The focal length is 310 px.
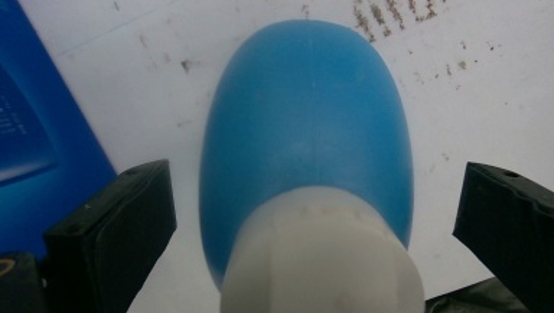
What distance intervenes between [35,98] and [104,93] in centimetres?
4.3

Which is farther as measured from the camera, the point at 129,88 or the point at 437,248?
the point at 437,248

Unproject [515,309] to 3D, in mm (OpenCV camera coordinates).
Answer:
(304, 194, 392)

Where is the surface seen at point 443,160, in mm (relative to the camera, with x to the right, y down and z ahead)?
(129, 3, 239)

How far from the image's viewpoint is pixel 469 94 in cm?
22.5

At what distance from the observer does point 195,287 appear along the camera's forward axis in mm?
269

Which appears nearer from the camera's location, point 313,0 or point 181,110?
point 313,0

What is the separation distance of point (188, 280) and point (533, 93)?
0.307m

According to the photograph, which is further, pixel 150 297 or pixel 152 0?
pixel 150 297

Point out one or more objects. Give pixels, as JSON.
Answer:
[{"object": "blue bottle", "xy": [309, 123]}]

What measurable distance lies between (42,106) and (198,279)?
17.2 cm

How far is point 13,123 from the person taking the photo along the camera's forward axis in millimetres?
168

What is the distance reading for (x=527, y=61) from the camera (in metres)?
0.218

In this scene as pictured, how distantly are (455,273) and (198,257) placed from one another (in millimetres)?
218

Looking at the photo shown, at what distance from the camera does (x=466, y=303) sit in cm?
40.7

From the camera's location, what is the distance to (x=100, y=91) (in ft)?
0.733

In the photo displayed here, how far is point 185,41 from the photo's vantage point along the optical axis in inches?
8.43

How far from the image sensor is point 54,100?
203 mm
